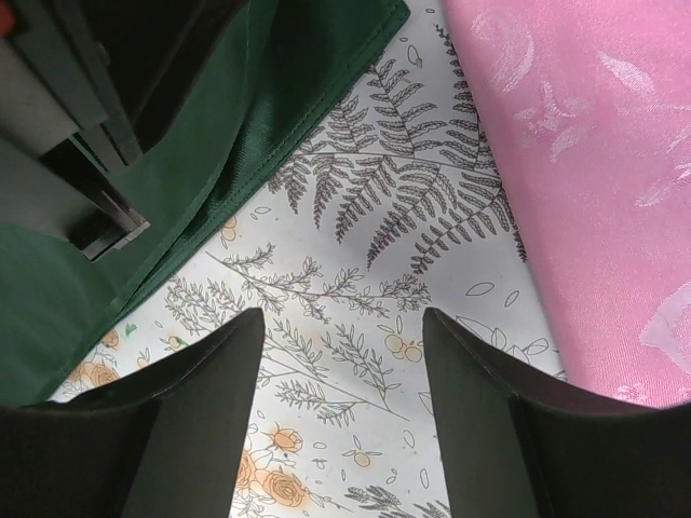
### Farther one, point [192, 142] or point [505, 463]?
point [192, 142]

### What distance is point [483, 482] from the camera at? (Unit: centimetres) No need to be exact. Digits only.
8

### In this image, which is closer: point [168, 23] or point [58, 246]?
point [168, 23]

### How much farther into the scene does point [307, 487] lie than point [504, 406]? (Unit: centimetres) No need to be exact. Digits only.
18

### Point [504, 406] and point [483, 482]: distance? (Unit: centimetres) No need to be exact. Digits only.
2

